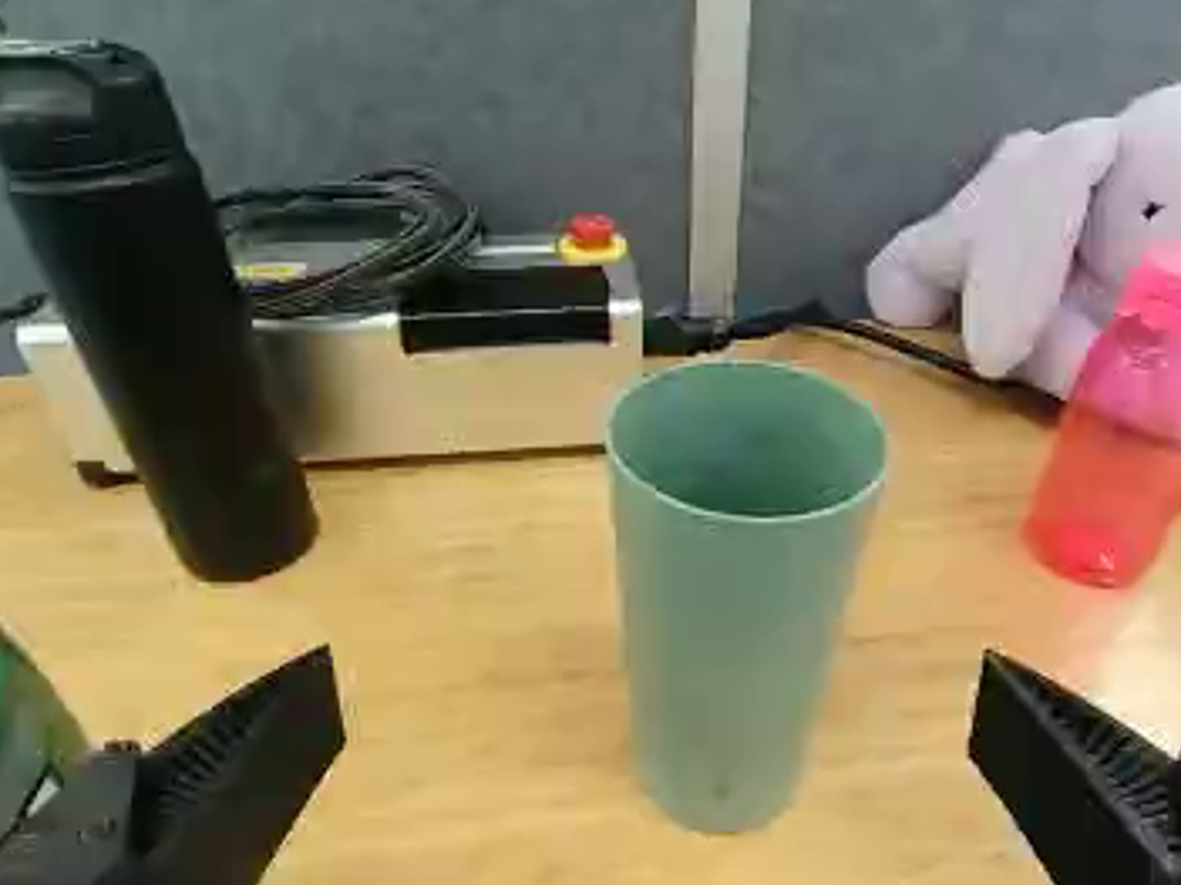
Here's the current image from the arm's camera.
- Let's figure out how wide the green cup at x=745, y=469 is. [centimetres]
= 7.4
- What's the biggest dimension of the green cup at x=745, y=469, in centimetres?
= 17.8
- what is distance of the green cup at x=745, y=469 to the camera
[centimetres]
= 30.4
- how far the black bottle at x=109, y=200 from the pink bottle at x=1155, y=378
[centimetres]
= 46.3
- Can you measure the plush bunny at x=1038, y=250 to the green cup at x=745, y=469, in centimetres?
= 31.6
